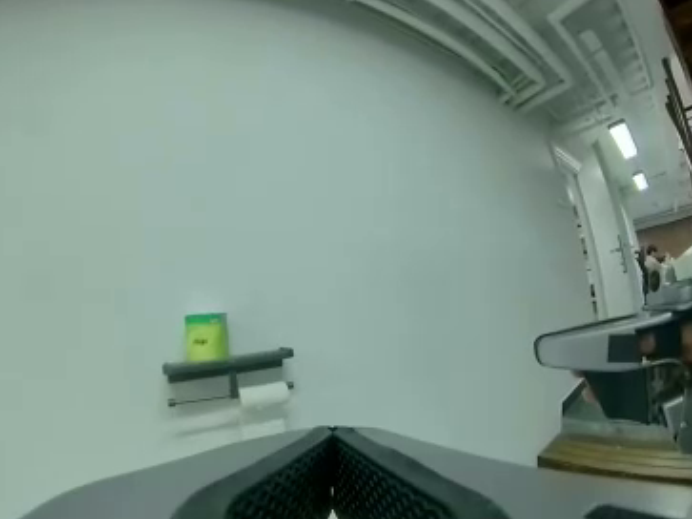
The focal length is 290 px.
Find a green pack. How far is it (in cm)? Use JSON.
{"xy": [204, 334], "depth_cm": 60.1}
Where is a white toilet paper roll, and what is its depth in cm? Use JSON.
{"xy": [262, 395], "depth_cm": 62.6}
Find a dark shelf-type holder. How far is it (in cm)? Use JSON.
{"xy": [229, 367], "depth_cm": 61.9}
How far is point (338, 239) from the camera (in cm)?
90.8
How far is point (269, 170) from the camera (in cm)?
83.9
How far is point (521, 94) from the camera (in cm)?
177.7
